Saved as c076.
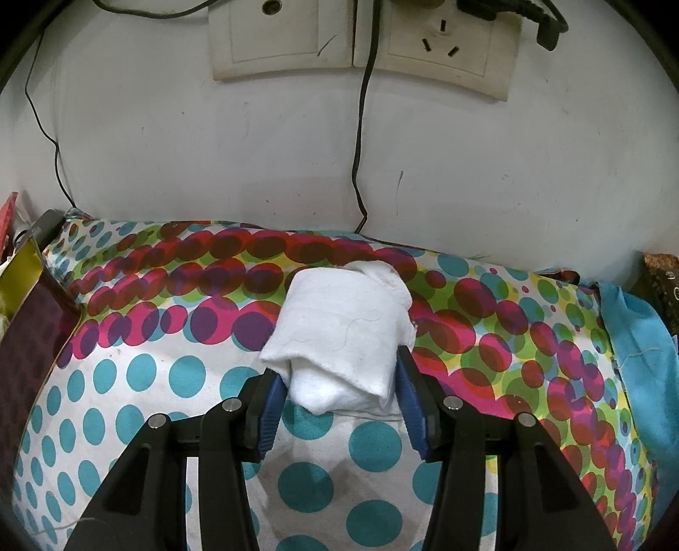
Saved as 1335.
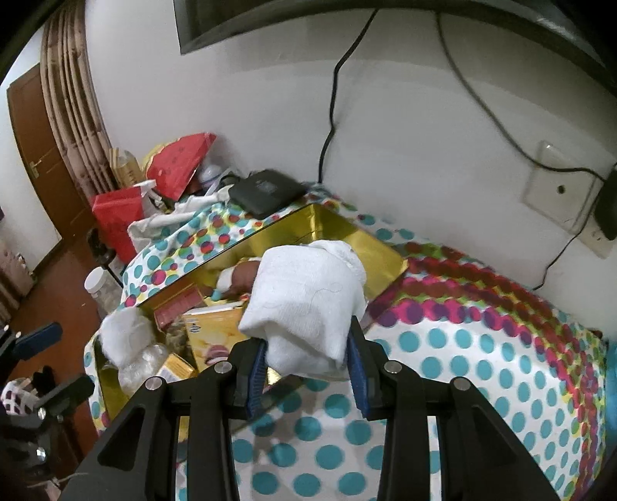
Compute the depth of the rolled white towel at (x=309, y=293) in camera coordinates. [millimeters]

Looking through the camera, the rolled white towel at (x=309, y=293) is about 97 mm away.

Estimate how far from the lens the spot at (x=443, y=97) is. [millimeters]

The spot at (x=443, y=97) is at a depth of 185 mm.

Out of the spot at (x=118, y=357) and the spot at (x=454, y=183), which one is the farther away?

Out of the spot at (x=118, y=357) and the spot at (x=454, y=183), the one further from the camera is the spot at (x=454, y=183).

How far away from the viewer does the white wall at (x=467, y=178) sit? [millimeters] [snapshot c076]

The distance between the camera and the white wall at (x=467, y=178) comes out to 138 mm.

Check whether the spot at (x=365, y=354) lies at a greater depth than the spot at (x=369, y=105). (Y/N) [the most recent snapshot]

N

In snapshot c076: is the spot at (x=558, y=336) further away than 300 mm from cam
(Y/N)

N

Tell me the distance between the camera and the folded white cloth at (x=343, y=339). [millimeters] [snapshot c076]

The image puts the folded white cloth at (x=343, y=339) at a depth of 93 mm.

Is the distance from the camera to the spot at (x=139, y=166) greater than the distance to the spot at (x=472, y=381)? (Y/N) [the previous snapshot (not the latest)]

Y

